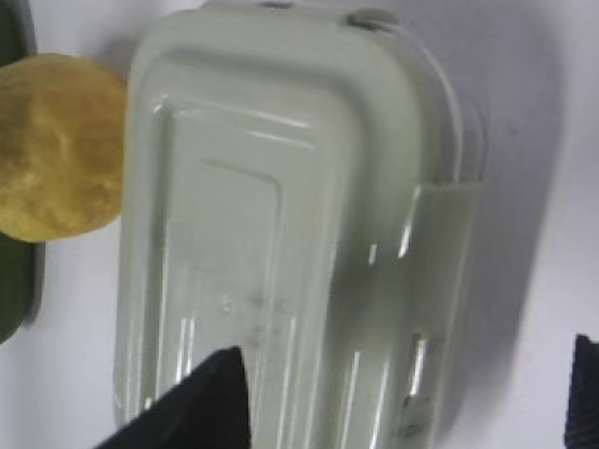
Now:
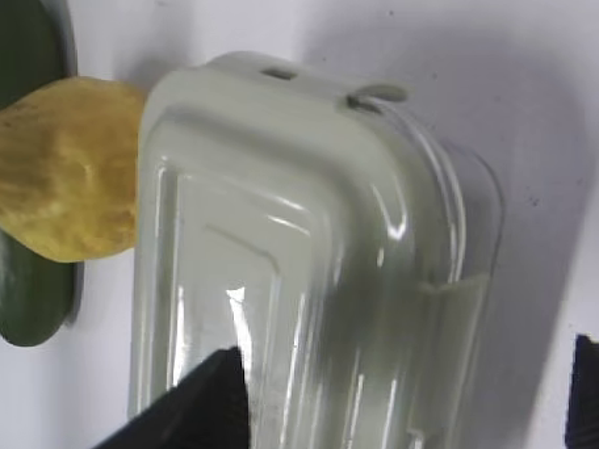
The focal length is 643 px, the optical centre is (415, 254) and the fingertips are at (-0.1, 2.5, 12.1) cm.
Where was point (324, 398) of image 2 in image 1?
[331, 308]
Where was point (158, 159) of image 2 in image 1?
[155, 97]
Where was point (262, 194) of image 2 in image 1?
[266, 118]
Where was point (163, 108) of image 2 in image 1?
[157, 51]
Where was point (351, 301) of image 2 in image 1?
[357, 209]
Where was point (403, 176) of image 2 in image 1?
[409, 82]
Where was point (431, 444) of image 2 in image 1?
[433, 346]
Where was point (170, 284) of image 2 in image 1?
[164, 227]
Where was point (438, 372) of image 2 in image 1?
[439, 275]
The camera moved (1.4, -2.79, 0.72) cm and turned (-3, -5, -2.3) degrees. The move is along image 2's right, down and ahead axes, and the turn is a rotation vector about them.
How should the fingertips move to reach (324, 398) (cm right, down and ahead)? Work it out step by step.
In image 1: (331, 308)
Lens distortion: small
With the camera's turn undone = (331, 308) rotated by (3, 5, 2.3) degrees = (386, 272)
Shift in y = 272 - 398 = -126 px
Pixels from centre = 272 - 254 = 18 px
Depth = (focal length * move down - pixels from centre * move ahead) / shift = (643 * (-2.79) - 18 * 0.72) / (-126) = (-1793.97 - 12.96) / (-126) = -1806.93 / (-126) = 14.3 cm
Right of the camera = (x - centre x) * depth / focal length = (324 - 415) * 14.3 / 643 = -2.0 cm
Down from the camera = (y - centre y) * depth / focal length = (398 - 254) * 14.3 / 643 = 3.2 cm
Offset = (right, down, depth) - fingertips = (-2.0, 3.2, 14.3) - (-0.1, 2.5, 12.1) = (-1.9, 0.7, 2.2) cm
Between the fingers? no
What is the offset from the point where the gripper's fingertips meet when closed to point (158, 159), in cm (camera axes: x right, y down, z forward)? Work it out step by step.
In image 1: (155, 97)
Lens distortion: small
With the camera's turn undone = (155, 97) rotated by (3, 5, 2.3) degrees = (222, 57)
Shift in y = 57 - 159 = -102 px
Pixels from centre = 57 - 254 = -197 px
Depth = (focal length * move down - pixels from centre * move ahead) / shift = (643 * (-2.79) - (-197) * 0.72) / (-102) = (-1793.97 - (-141.84)) / (-102) = -1652.13 / (-102) = 16.2 cm
Right of the camera = (x - centre x) * depth / focal length = (158 - 415) * 16.2 / 643 = -6.5 cm
Down from the camera = (y - centre y) * depth / focal length = (159 - 254) * 16.2 / 643 = -2.4 cm
Offset = (right, down, depth) - fingertips = (-6.5, -2.4, 16.2) - (-0.1, 2.5, 12.1) = (-6.4, -4.9, 4.1) cm
Between the fingers? no
